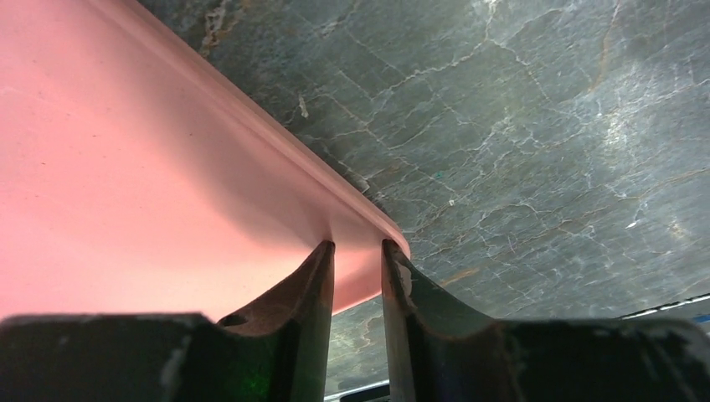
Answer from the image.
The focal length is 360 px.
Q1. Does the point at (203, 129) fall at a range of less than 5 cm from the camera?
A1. No

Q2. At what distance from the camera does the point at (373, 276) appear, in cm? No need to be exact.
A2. 17 cm

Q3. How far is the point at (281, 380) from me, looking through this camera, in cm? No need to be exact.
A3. 6 cm

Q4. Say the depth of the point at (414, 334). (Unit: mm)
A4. 64 mm

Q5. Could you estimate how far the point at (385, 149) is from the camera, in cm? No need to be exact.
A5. 12 cm

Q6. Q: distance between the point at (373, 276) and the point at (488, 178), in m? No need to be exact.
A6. 0.07 m

